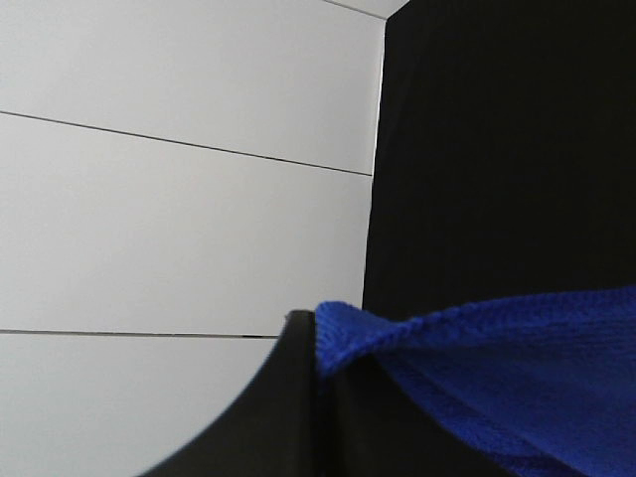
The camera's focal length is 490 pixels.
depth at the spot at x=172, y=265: 66.2 cm
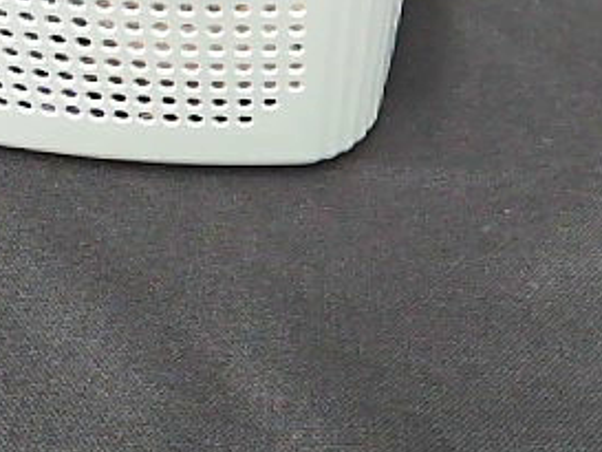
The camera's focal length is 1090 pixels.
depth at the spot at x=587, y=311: 44.6 cm
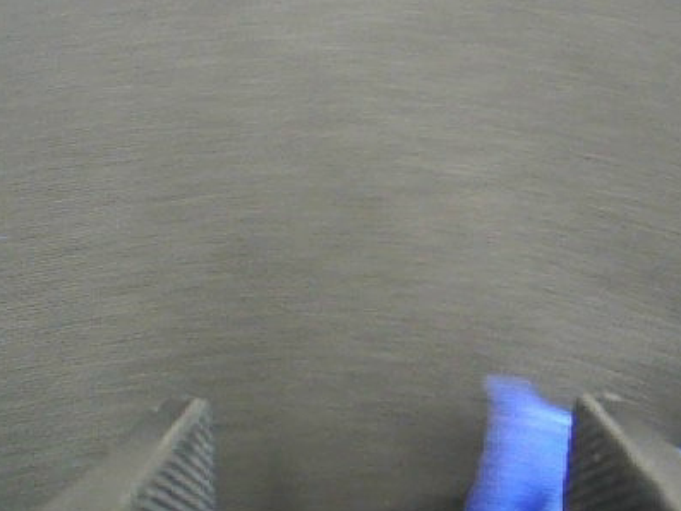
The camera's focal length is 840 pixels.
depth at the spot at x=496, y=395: 23.8 cm
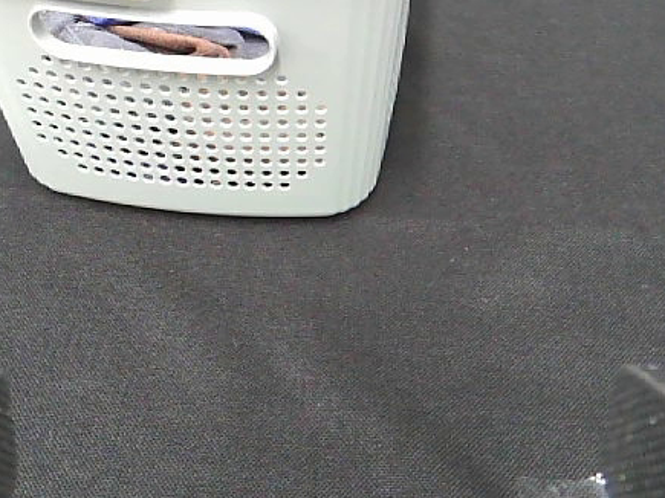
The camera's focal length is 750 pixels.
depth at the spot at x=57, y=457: 39.0 cm
